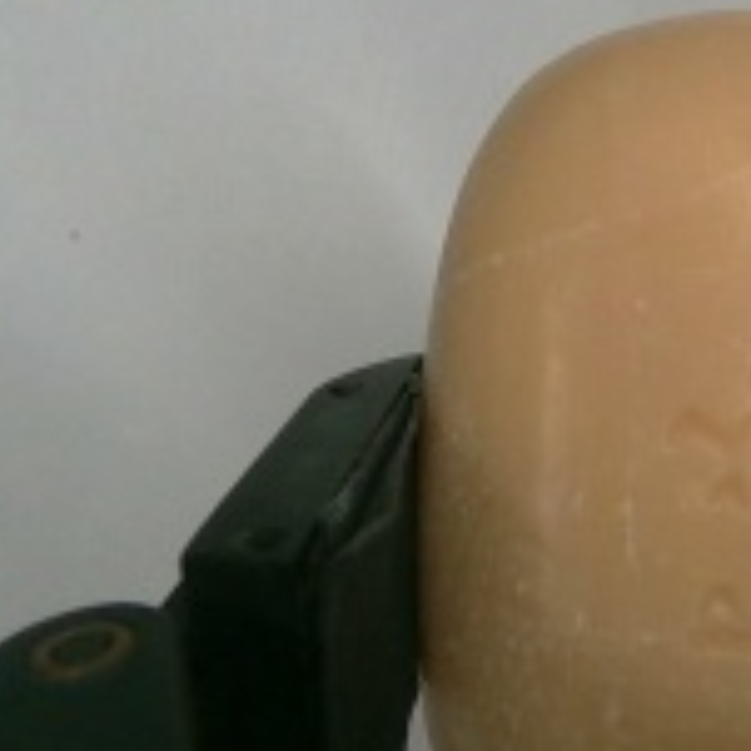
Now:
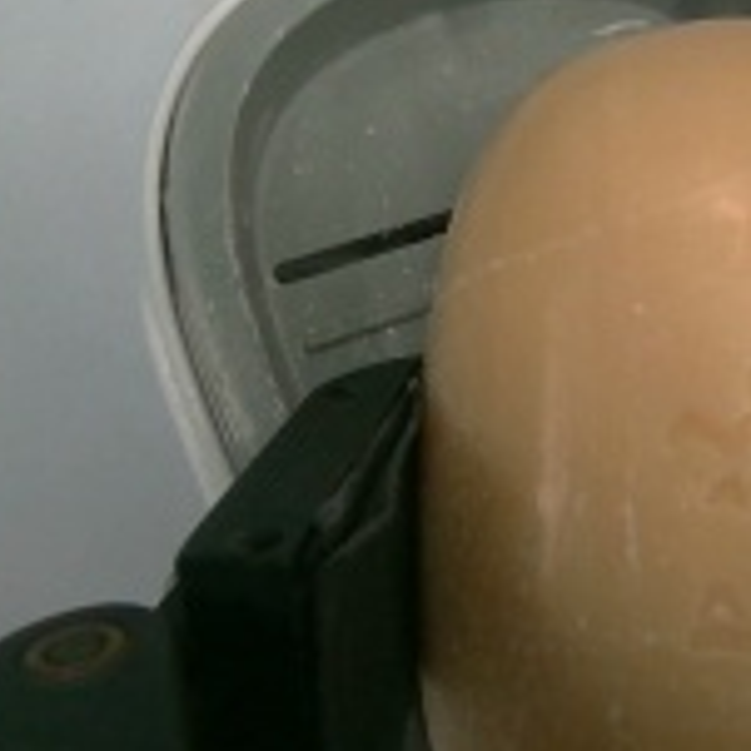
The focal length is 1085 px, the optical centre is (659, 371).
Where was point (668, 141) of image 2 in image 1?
moved
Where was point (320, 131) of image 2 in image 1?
out of view
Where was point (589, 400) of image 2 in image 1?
moved
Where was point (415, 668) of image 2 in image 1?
on the gripper
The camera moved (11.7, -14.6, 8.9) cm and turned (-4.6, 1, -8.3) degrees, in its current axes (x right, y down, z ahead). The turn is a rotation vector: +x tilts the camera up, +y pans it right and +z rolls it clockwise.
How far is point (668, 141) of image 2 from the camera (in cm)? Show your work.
Match in image 1: it moved, so can't triangulate
Depth by eye ≈ 8.3 cm
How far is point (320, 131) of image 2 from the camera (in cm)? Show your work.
Match in image 1: out of view, so can't triangulate
Depth by eye ≈ 11.2 cm
